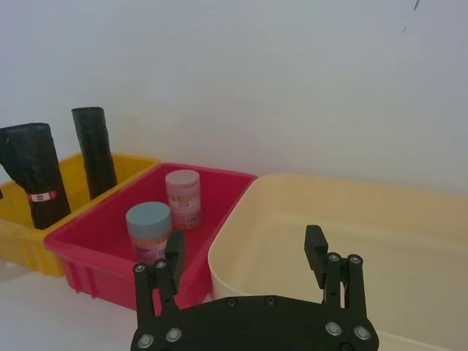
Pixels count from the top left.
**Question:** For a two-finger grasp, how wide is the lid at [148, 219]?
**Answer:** 46 mm

